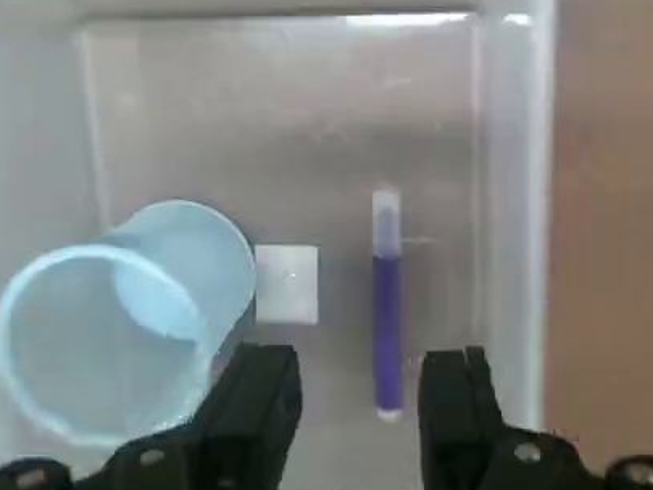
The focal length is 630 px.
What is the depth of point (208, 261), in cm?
30.1
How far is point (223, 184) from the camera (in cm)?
34.4
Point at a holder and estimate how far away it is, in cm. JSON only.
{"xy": [110, 331], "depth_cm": 34.7}
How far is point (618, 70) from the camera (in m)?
0.337
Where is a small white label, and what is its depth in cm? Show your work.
Position in the image: (287, 282)
Edges: (286, 245), (286, 323)
Size in pixels = 323 - 245 = 78 px
Actual size ≈ 4.6 cm
Depth = focal length * actual size / size in pixels = 630 * 4.6 / 78 = 37.2 cm
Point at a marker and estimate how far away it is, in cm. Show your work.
Position in the image: (386, 303)
Edges: (386, 190), (389, 418)
Size in pixels = sqrt((389 - 386)^2 + (418 - 190)^2) = 228 px
Actual size ≈ 13.4 cm
Depth = focal length * actual size / size in pixels = 630 * 13.4 / 228 = 37.0 cm
